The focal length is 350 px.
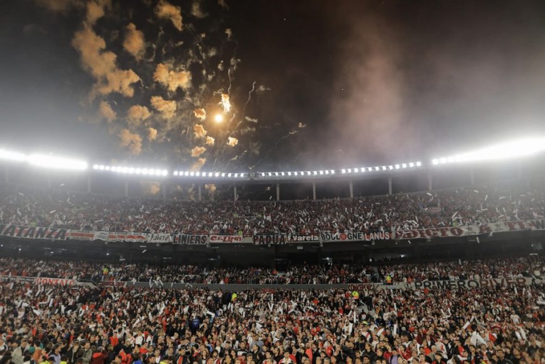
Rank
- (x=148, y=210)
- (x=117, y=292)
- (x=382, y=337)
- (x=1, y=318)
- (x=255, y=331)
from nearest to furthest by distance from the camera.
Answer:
(x=382, y=337) < (x=255, y=331) < (x=1, y=318) < (x=117, y=292) < (x=148, y=210)

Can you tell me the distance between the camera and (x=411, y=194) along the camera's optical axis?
4309 centimetres

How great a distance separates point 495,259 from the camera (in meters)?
32.7

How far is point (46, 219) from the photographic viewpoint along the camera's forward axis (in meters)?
36.9

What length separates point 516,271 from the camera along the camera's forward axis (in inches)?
1109

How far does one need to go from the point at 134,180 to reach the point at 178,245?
14951mm

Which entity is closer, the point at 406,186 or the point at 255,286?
the point at 255,286

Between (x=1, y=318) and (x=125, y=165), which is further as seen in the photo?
(x=125, y=165)

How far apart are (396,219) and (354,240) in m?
5.76

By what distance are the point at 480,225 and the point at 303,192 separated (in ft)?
81.1

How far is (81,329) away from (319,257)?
88.1ft

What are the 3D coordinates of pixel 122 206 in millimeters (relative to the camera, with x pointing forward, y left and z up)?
(43281, 18758, -3054)

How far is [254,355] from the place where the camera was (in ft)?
39.4

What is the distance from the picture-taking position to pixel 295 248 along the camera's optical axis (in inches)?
1542

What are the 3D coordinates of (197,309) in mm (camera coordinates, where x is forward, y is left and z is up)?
(21453, 4639, -7919)

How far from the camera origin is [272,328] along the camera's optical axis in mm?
15797

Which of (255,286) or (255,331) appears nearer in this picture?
(255,331)

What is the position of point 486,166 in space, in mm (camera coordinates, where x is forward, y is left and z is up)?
(44750, -27654, 1943)

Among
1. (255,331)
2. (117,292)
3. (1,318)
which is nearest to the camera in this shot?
(255,331)

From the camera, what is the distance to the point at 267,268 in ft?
127

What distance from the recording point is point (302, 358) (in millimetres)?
10266

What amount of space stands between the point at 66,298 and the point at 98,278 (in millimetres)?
8173

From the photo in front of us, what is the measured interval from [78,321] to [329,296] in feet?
53.1
